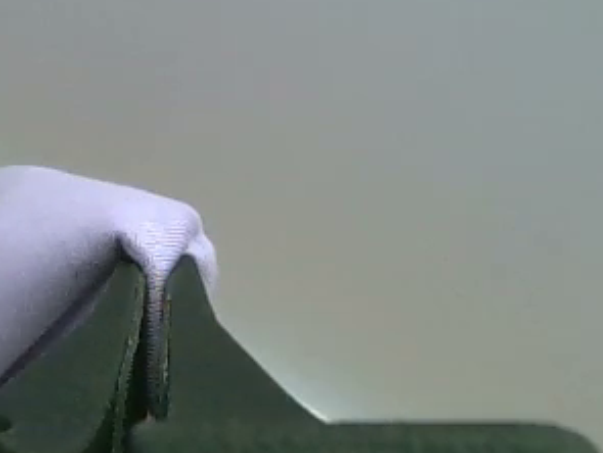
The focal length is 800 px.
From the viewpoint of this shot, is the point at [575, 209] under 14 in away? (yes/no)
No

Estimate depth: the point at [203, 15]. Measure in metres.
About 0.581 m.

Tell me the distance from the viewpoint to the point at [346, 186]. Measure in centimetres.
It's 66.4 cm away.

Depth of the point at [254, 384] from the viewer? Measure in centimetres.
I'd estimate 8.8 cm.

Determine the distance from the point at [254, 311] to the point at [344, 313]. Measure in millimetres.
Somewhere around 84 mm.

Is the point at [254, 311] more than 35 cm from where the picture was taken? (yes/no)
Yes

